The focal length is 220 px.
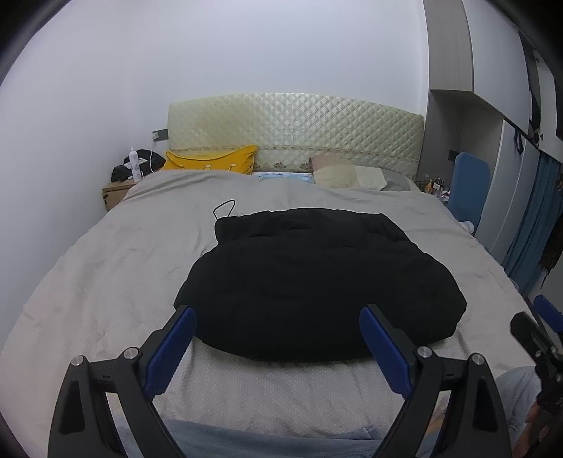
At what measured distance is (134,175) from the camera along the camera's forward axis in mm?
1116

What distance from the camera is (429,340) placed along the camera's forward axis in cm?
29.5

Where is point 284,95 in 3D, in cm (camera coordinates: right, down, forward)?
(3.5, -91.4, 109.3)

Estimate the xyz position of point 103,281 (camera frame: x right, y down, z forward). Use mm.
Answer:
(-503, 104, 466)

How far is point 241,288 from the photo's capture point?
0.316 meters

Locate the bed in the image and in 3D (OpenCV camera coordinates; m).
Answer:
(106, 275), at (-0.511, 0.089, 0.486)

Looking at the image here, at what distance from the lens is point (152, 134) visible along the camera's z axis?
1.314 metres

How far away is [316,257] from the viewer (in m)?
0.342

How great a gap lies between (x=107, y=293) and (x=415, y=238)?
98.7cm

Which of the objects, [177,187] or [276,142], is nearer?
[177,187]

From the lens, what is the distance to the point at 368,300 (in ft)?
0.987

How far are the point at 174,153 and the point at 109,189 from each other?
53.0 cm

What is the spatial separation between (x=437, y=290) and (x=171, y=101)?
1759 millimetres

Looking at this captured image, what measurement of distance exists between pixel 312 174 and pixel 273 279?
1.033m

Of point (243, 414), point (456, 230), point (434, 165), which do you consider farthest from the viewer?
point (434, 165)

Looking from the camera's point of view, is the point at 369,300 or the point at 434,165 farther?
the point at 434,165

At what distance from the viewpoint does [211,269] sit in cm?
35.0

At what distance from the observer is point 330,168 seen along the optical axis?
1.117 meters
